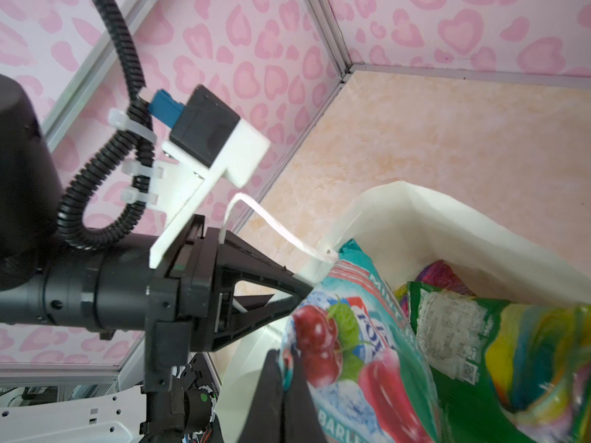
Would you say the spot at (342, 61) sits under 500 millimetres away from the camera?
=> nope
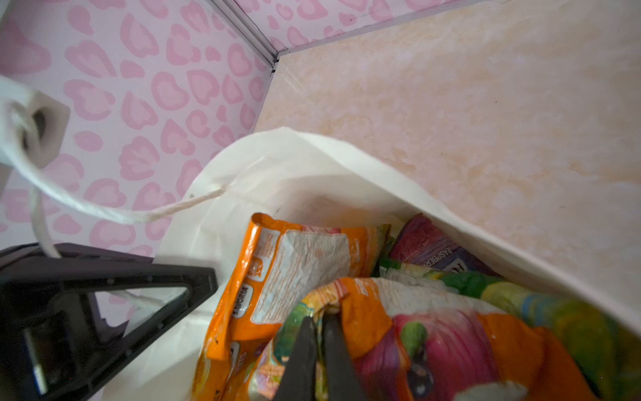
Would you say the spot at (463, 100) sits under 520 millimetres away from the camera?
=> yep
